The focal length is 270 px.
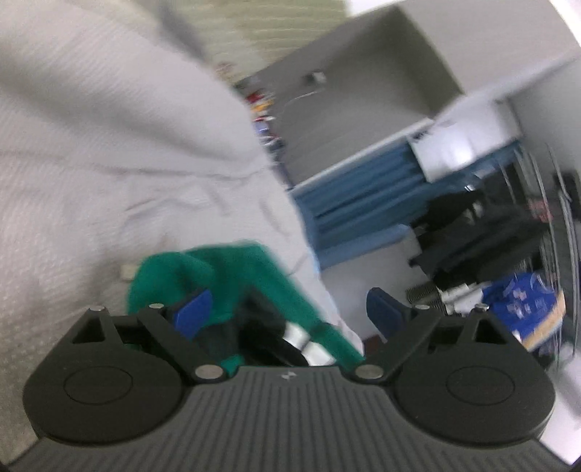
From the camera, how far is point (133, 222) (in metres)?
0.238

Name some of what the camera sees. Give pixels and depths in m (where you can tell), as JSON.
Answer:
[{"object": "green garment", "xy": [232, 269]}, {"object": "grey bedspread", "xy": [90, 182], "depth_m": 0.201}]

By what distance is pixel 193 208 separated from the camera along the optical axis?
14.27 inches

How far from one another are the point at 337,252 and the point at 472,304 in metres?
1.030

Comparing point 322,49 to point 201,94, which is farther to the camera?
point 322,49

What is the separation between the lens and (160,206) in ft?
0.955

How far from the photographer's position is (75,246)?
161 mm

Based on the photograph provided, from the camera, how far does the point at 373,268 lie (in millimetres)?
2300

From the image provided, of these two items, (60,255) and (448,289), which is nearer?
(60,255)

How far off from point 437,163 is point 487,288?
105.3cm

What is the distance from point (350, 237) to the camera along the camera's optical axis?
2136mm

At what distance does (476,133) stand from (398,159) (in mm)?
778

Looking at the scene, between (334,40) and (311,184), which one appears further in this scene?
(311,184)

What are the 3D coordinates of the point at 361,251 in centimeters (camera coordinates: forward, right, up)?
(157.7, 42.5, -14.5)

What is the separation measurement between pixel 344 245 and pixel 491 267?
2.754 feet

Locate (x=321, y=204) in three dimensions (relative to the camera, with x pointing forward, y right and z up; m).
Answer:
(2.215, 0.255, 0.190)

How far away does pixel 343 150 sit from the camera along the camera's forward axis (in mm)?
1317

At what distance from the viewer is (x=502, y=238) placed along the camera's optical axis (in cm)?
112.6
